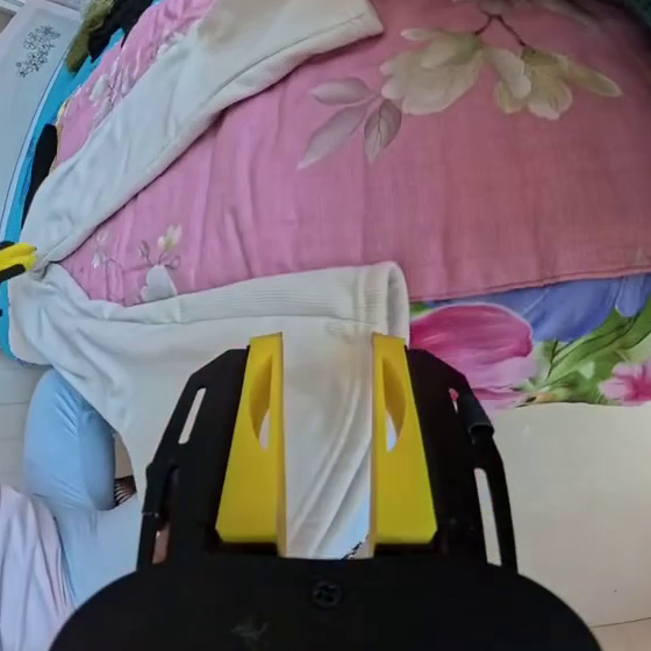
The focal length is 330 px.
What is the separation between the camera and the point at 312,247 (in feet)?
0.70

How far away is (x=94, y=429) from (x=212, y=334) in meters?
0.46

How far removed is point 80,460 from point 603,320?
65.5cm

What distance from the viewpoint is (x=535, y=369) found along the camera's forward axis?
0.17 meters

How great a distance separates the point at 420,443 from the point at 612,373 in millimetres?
193

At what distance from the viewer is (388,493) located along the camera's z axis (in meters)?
0.07

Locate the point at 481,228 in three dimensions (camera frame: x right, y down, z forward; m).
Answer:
(0.085, -0.054, 0.163)

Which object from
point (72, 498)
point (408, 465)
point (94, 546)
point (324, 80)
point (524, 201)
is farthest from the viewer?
point (72, 498)

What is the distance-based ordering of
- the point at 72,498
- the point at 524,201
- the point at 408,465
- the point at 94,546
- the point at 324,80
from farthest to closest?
the point at 72,498 → the point at 94,546 → the point at 324,80 → the point at 524,201 → the point at 408,465

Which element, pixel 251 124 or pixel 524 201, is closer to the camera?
pixel 524 201

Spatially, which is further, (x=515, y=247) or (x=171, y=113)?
(x=171, y=113)

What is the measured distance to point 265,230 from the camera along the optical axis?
0.751ft

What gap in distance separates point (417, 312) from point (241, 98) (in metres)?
0.24

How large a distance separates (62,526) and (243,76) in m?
0.55

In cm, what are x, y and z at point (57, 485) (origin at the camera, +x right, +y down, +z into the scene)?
(-40.0, 23.1, 35.1)

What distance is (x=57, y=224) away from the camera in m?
0.46

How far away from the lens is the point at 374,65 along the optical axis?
0.647ft

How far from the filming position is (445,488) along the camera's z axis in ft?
0.21

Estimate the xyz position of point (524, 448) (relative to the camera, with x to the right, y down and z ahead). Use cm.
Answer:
(40.2, 24.3, 55.5)

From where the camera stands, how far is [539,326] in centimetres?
15.8

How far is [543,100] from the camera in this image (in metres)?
0.14

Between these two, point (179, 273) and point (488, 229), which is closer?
point (488, 229)

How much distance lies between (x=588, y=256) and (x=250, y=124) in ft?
0.86
